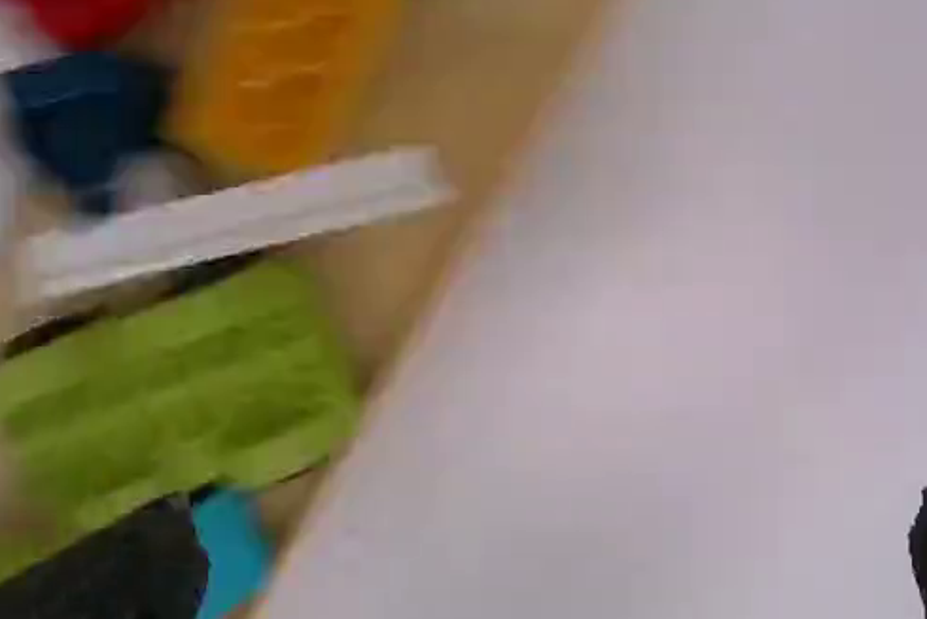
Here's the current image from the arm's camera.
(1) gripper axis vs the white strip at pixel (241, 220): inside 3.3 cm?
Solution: no
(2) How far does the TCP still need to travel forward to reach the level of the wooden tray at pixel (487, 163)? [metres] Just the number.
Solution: 0.130
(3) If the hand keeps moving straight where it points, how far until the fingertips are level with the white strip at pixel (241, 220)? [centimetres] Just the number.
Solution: 9.1
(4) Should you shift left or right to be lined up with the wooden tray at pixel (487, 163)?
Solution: left
